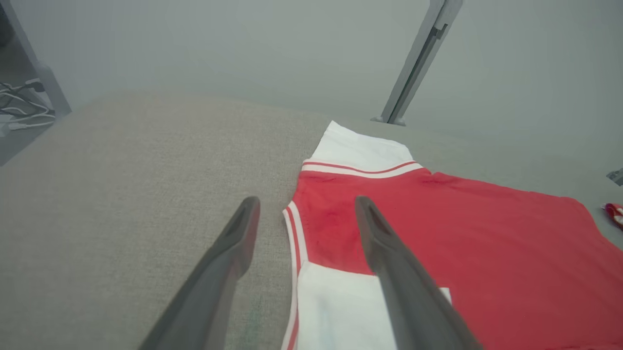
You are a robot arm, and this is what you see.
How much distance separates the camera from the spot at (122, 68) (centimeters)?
around 60.5 cm
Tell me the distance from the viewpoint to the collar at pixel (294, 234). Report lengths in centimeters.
around 22.0 cm
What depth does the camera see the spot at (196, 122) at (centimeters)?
around 32.4 cm
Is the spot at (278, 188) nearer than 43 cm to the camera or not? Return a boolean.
true
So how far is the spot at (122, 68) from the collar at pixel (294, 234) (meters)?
around 0.713 m
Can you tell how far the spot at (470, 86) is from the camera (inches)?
around 25.9 in
